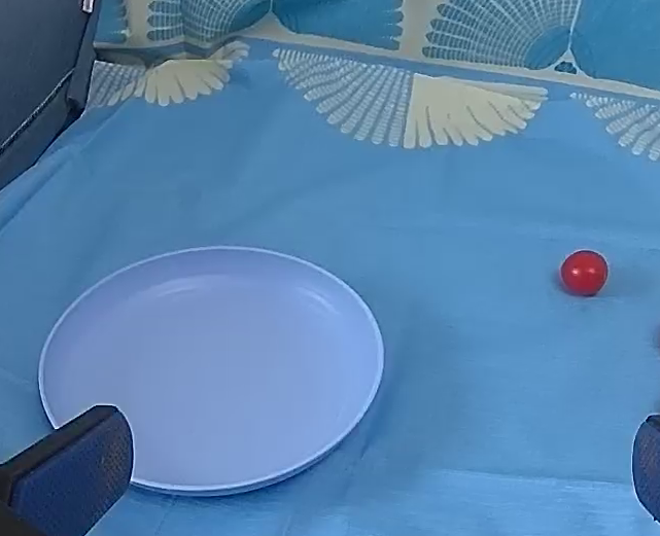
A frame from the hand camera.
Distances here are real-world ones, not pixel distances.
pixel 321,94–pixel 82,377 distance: 0.369 metres
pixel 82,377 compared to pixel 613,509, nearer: Pixel 613,509
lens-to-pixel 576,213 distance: 0.568 metres
